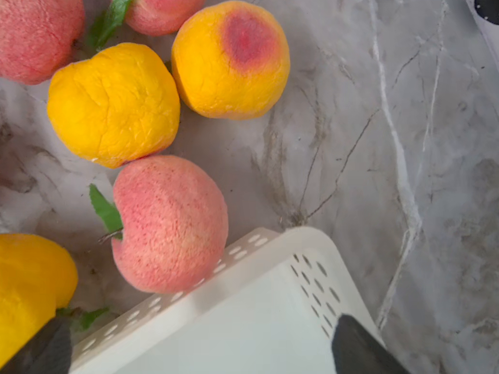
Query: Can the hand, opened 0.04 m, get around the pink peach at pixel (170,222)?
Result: no
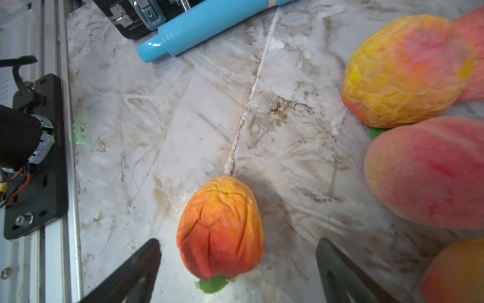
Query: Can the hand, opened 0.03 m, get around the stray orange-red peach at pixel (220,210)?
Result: no
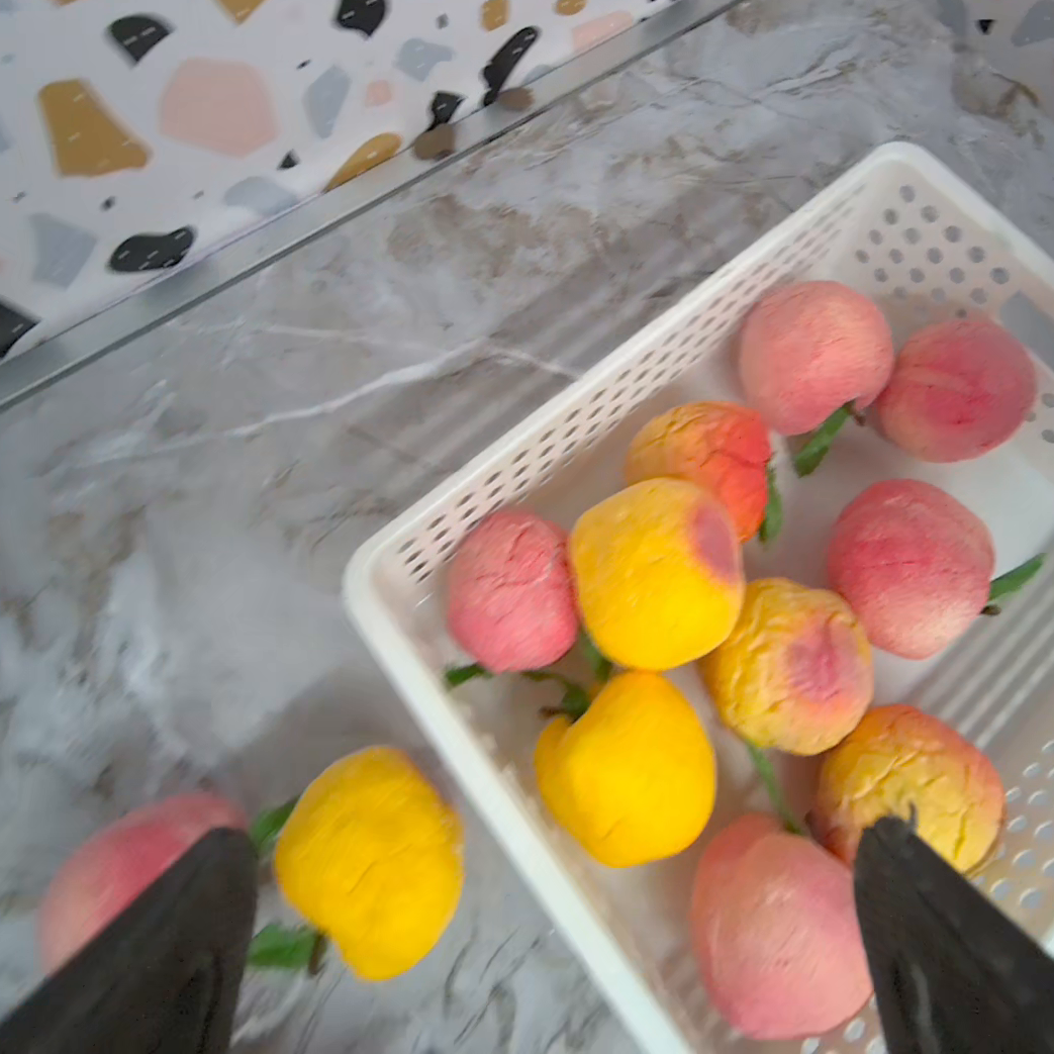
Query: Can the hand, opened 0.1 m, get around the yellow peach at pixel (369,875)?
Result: yes
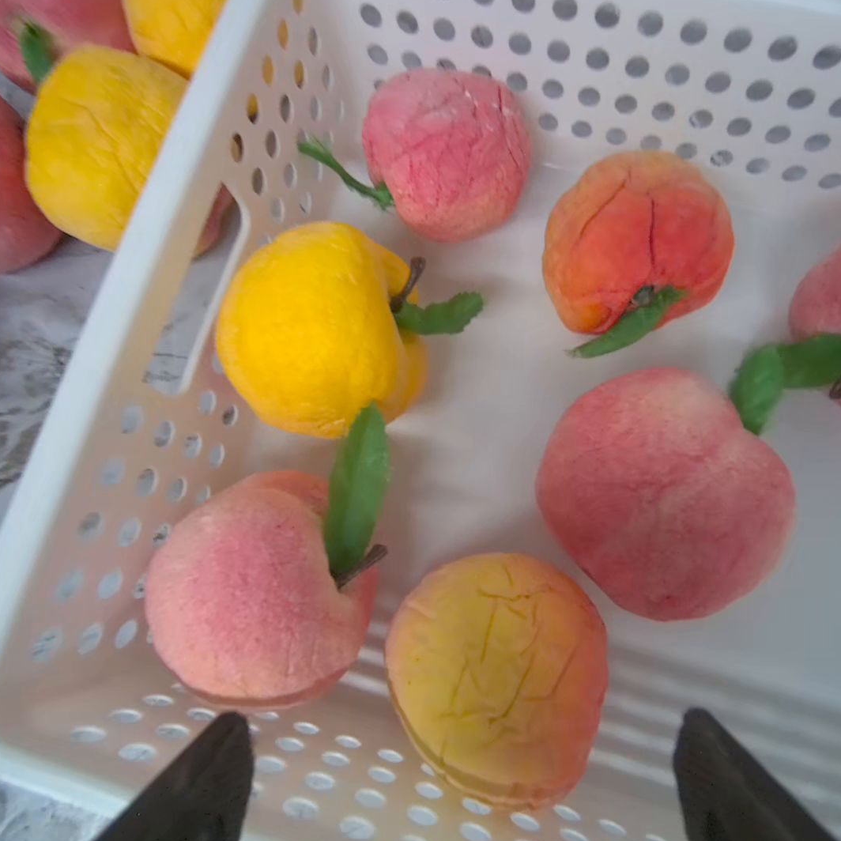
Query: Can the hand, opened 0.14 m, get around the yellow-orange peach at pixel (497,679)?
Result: yes
